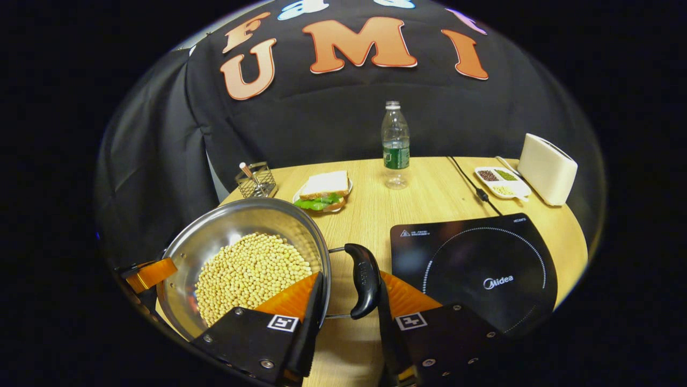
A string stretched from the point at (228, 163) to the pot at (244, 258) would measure 58.8 cm.
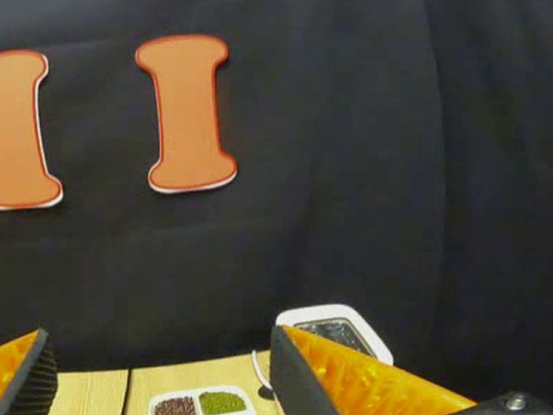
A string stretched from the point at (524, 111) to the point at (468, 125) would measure 17.1 cm.
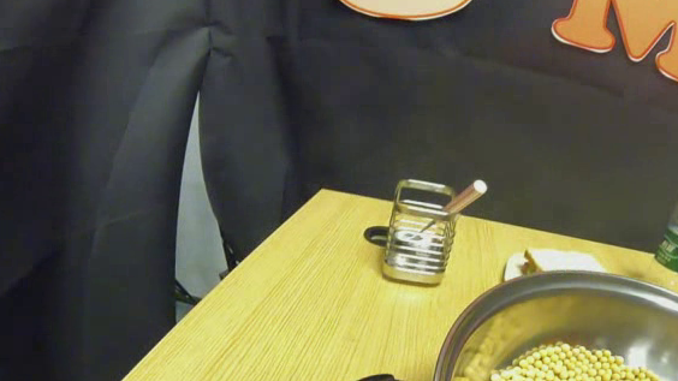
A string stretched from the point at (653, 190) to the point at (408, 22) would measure 59.3 cm.
